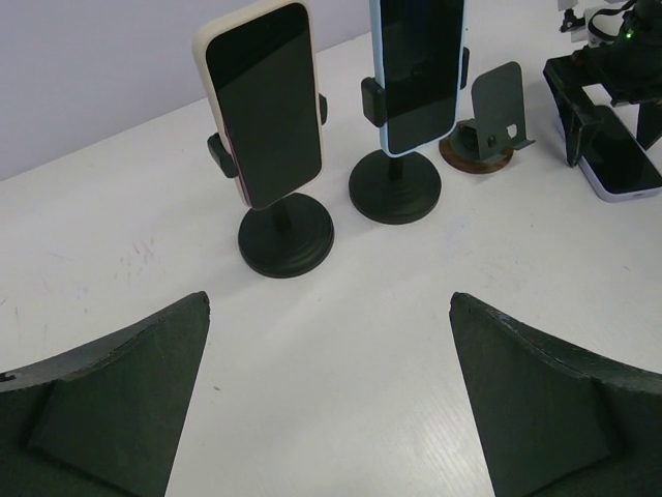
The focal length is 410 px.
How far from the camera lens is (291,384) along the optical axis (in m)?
0.390

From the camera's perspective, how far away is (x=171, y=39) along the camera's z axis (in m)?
0.541

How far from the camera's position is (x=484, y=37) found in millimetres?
647

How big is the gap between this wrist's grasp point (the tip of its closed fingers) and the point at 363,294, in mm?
287

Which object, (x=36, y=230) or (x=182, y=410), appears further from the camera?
(x=36, y=230)

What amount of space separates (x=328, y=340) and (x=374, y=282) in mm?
81

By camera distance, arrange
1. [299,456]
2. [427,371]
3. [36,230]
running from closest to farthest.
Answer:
[299,456] < [427,371] < [36,230]

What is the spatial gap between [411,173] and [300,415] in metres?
0.301

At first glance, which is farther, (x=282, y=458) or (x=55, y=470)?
(x=282, y=458)

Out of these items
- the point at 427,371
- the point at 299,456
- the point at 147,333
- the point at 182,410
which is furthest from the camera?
the point at 427,371

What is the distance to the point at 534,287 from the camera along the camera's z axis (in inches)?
16.59

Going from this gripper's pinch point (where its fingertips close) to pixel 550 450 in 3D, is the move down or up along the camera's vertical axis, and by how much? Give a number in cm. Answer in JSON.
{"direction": "down", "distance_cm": 2.2}

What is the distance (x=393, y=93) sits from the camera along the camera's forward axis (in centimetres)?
32.3

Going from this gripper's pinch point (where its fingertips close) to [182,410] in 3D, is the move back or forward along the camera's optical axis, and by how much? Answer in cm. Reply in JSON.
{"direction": "back", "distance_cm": 2.6}

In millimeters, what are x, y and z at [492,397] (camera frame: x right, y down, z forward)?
(43, 39, 110)

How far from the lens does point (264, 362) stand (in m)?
0.403

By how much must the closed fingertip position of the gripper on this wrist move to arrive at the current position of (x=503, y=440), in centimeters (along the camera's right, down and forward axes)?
(4.5, 3.0, -4.6)

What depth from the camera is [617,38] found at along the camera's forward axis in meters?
0.420

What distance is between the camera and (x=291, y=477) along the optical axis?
1.145 feet

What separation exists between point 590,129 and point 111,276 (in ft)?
1.855

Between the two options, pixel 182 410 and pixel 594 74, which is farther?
pixel 594 74

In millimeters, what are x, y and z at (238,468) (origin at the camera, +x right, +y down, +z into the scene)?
(-84, 189, 356)

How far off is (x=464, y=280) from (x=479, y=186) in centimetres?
13.2

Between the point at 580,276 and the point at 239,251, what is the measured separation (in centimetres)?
37.4

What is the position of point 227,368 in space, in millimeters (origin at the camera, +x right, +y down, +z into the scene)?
(-106, 112, 403)

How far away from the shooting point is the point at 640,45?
0.398 meters

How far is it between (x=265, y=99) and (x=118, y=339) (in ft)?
0.662
